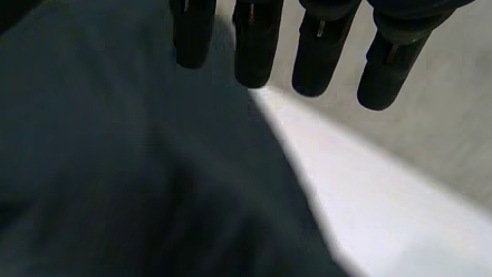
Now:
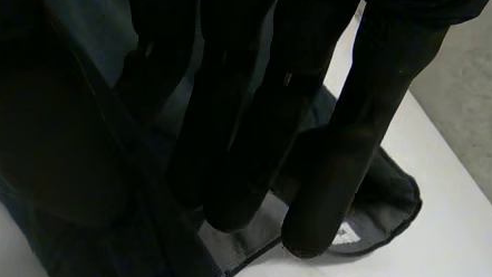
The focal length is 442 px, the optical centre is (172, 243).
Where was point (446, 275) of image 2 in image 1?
[350, 243]
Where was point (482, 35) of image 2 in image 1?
[299, 14]
